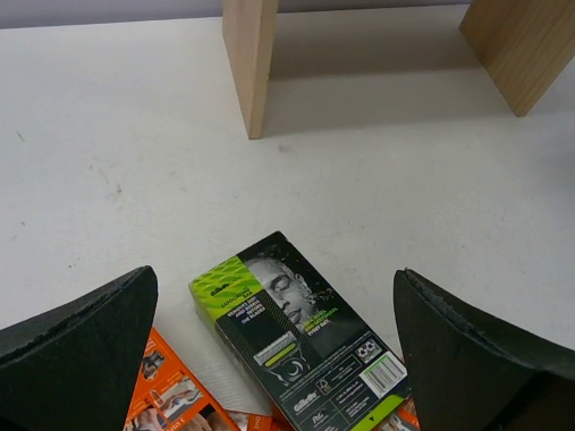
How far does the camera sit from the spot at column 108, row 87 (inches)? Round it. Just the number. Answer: 22
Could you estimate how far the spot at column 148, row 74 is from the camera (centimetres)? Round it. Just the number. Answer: 57
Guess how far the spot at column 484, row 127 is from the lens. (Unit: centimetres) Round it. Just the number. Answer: 61
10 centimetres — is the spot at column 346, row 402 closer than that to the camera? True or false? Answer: false
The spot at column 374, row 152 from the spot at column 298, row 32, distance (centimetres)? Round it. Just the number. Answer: 24
